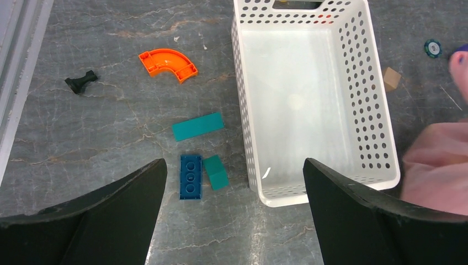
Would you agree or disagree with calling it a mistake to say the orange curved block near x=161, y=60 is right of the gripper from the camera's view?
Answer: agree
If the orange curved block near x=161, y=60 must leave the photo by the nearest side, which way does it travel, left or right?
Answer: left
